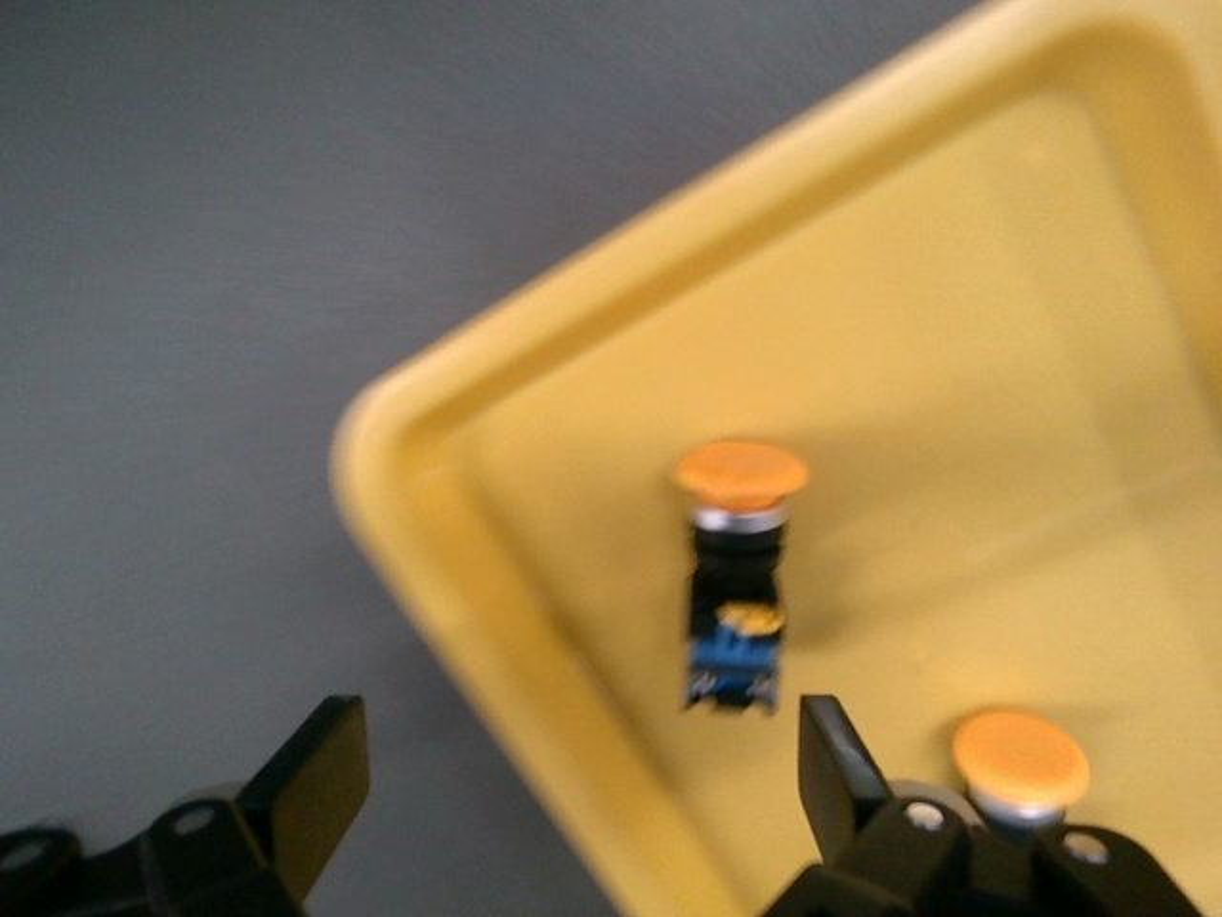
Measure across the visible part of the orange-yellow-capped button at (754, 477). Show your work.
Physical span ≈ 3.9 cm
Edge pixels: (674, 477), (806, 477)
Apparent span = 806 - 674 = 132 px
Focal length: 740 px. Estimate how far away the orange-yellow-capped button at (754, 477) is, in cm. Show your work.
Depth = focal length · physical span / apparent span = 740 · 3.9 / 132 = 21.9 cm
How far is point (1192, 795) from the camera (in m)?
0.255
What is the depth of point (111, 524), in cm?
28.7
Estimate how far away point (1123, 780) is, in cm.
25.7
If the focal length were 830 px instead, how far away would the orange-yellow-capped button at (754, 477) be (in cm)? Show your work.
Depth = focal length · physical span / apparent span = 830 · 3.9 / 132 = 24.5 cm
